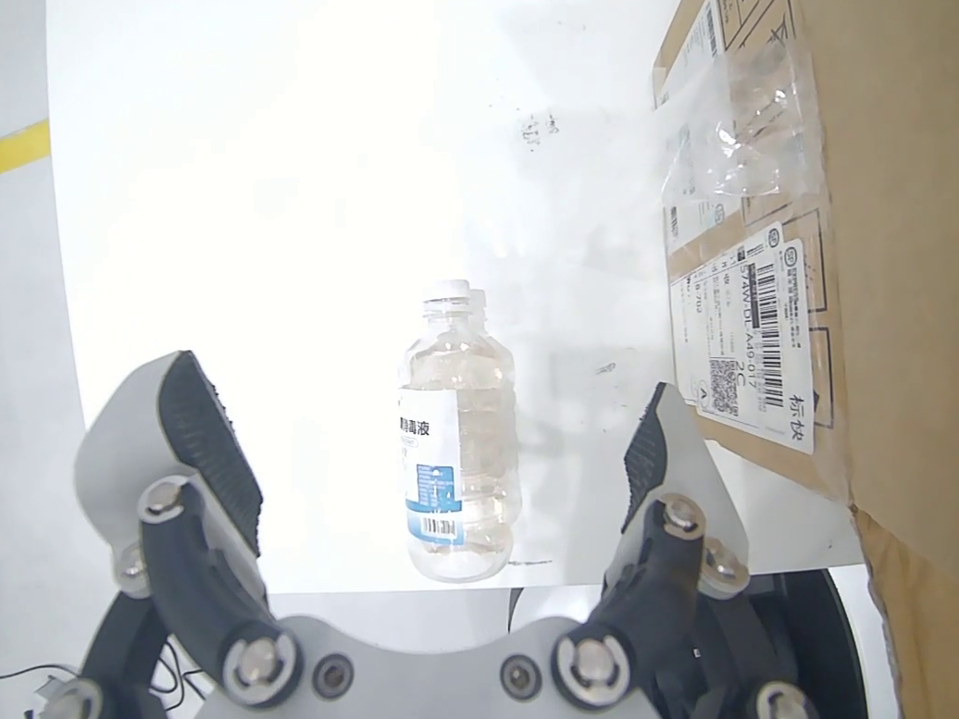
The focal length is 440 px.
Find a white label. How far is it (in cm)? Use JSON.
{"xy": [429, 416], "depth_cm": 25.1}
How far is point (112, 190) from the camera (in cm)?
35.8
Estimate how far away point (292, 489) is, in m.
0.344
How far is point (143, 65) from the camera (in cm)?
34.8
